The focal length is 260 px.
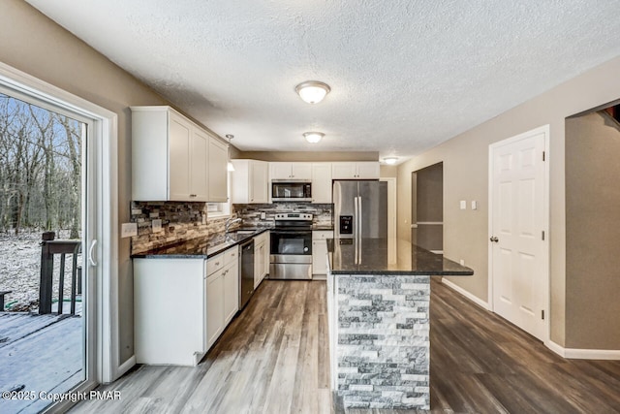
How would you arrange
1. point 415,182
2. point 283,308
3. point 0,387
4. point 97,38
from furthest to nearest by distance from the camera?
point 415,182
point 283,308
point 97,38
point 0,387

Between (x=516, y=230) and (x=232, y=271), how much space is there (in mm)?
3143

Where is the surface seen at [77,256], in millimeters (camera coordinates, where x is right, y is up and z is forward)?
(-1590, -339, 1807)

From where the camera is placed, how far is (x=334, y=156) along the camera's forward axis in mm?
5277

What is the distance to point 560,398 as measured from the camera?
1799 millimetres

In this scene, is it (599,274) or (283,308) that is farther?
(283,308)

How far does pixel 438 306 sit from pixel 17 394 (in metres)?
3.81

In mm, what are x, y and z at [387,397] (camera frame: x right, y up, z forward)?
(500, -1233, 1712)

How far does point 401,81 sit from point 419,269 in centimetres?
165

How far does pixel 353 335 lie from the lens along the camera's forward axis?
5.63 ft

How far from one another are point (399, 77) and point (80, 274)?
2.86 meters

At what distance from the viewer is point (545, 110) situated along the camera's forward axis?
2.49 m

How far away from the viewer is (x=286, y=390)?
186 centimetres

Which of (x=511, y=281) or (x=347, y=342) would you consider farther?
(x=511, y=281)

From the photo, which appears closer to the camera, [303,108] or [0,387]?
[0,387]

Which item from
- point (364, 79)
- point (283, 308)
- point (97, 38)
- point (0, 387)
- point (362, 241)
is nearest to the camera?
point (0, 387)

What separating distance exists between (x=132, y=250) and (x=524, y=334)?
12.4 ft

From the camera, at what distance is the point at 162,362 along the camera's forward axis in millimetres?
2164

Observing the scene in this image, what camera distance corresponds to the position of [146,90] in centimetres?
239

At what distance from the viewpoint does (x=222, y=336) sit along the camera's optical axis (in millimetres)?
2643

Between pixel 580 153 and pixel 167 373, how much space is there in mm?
3897

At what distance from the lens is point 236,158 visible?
5.00 metres

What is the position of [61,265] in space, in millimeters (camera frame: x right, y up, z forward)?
(-1616, -378, 1715)
